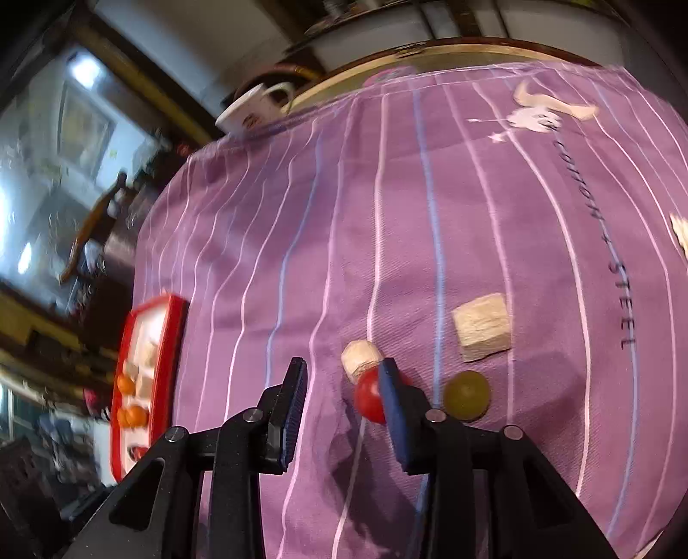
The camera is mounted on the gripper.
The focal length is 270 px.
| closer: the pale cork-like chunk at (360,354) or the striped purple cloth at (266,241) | pale cork-like chunk |
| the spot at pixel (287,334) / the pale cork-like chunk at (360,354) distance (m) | 0.075 |
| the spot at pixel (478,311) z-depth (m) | 0.119 |
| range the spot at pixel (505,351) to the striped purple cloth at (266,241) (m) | 0.234 |
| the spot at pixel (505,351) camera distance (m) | 0.120 |
